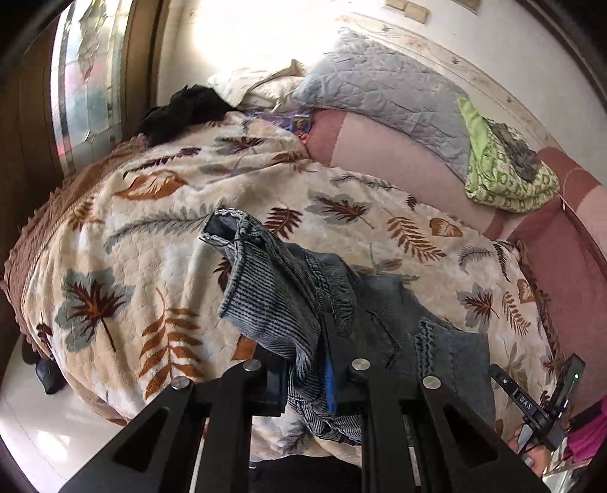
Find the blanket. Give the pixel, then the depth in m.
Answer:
(152,212), 0.339 m

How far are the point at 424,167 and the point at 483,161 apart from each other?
0.649 feet

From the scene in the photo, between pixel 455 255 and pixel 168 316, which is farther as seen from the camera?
pixel 455 255

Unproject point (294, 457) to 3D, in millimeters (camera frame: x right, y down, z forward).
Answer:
(-9, 219, 192)

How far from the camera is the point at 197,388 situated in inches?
2.61

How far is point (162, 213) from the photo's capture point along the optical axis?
345 mm

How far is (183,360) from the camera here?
0.204m

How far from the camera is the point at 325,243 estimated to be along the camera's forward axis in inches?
15.73

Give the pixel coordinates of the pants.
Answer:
(288, 300)

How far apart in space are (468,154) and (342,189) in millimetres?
438

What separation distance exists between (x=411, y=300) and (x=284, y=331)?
0.981ft

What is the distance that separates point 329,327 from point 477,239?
769 mm

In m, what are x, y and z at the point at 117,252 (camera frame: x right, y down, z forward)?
(-0.276, -0.012, 0.267)

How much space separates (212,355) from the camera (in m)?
0.224

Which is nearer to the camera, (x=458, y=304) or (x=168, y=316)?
(x=168, y=316)

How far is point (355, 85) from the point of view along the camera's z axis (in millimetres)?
517

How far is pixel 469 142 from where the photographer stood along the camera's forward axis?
51.3 centimetres

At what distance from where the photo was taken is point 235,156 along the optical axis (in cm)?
52.3

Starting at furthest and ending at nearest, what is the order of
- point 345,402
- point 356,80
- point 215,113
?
point 215,113
point 356,80
point 345,402
